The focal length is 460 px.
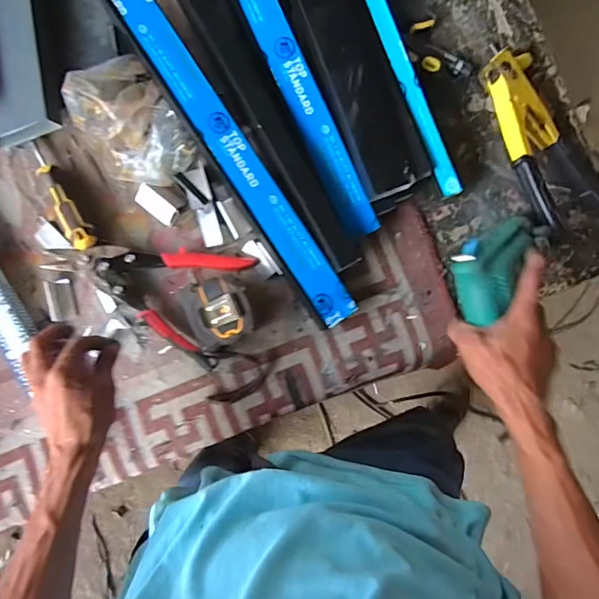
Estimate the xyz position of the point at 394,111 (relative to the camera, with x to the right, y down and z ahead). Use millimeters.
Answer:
(106, -212, 539)

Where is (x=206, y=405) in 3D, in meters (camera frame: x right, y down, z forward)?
(-0.110, 0.125, 0.540)

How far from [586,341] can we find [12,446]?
4.667 ft

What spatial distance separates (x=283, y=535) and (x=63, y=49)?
1.866 ft

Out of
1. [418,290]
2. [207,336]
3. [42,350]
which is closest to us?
[42,350]

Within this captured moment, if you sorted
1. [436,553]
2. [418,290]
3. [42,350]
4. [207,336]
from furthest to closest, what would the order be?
[418,290]
[207,336]
[42,350]
[436,553]

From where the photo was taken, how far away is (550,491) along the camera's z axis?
0.372 m

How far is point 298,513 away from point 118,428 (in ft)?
0.915

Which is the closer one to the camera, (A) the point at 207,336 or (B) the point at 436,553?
(B) the point at 436,553

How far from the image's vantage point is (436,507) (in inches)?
17.56

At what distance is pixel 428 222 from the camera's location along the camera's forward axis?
1.943 ft

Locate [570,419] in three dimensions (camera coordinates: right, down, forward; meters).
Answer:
(0.754, 0.337, 1.344)

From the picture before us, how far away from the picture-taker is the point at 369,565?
0.311 meters

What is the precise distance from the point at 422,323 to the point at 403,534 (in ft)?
0.891

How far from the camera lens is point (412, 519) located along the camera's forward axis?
38.5 cm

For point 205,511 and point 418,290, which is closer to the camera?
point 205,511

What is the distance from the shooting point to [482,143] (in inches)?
23.74

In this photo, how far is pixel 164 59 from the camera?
0.517m

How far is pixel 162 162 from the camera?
1.758 ft

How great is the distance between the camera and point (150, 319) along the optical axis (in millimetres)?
526

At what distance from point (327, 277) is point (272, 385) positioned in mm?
144

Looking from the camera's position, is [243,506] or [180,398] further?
[180,398]

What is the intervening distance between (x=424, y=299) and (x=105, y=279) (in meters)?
0.384
